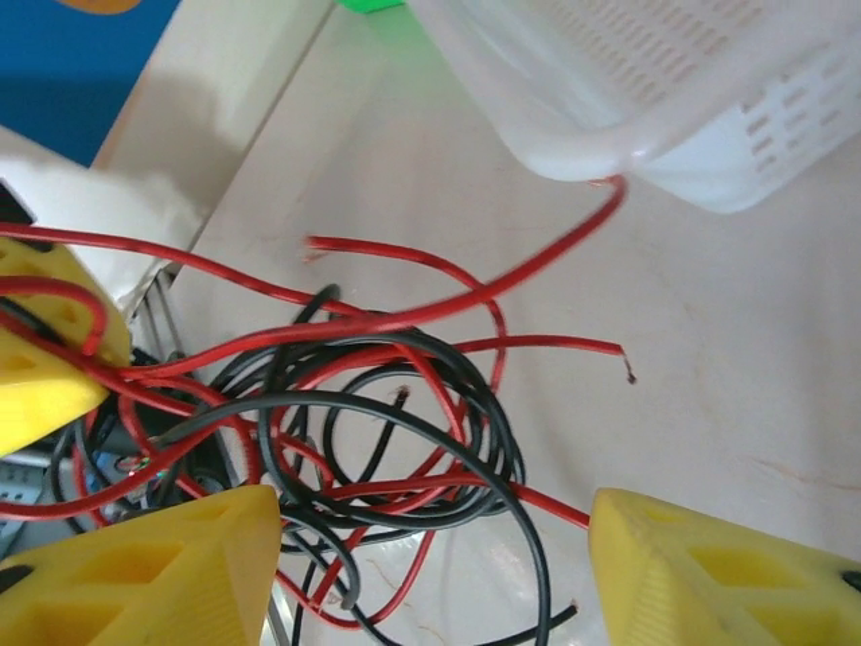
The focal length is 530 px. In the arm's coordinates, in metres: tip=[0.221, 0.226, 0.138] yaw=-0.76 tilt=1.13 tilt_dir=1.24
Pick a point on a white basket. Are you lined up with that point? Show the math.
White basket: pixel (716, 100)
Where the gripper would land if lowered straight down: (679, 560)
Offset right in the image ≈ 0.060 m
Offset up in the image ≈ 0.082 m
Image right, in the arm's axes = (cos(yaw), sin(yaw)) = (cos(-0.76), sin(-0.76)) = (0.725, -0.689)
Image up, in the arm's axes = (-sin(yaw), cos(yaw)) = (0.689, 0.725)
Move = offset right × image right + offset up × image up = 0.060 × (0.725, -0.689) + 0.082 × (0.689, 0.725) = (0.100, 0.018) m
Target = tip + move = (0.221, 0.226) + (0.100, 0.018) = (0.321, 0.244) m
Distance to move = √(0.100² + 0.018²) = 0.102 m
Lined up (within 0.02 m)? 0.102 ≥ 0.02, so no
